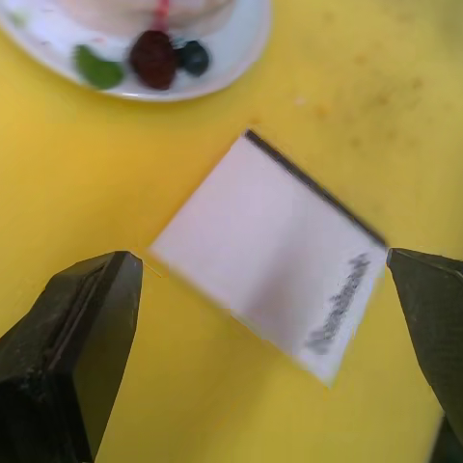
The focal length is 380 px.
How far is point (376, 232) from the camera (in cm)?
18.1
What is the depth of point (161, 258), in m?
0.145
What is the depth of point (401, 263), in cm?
9.6
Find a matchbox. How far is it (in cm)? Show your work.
Location: (271, 253)
Endpoints: (197, 188), (361, 318)
Apparent size = √((361 − 197)² + (318 − 188)²) = 209 px
True size ≈ 9.0 cm
Distance = focal length × true size ÷ apparent size = 380 × 9.0 ÷ 209 = 16.4 cm
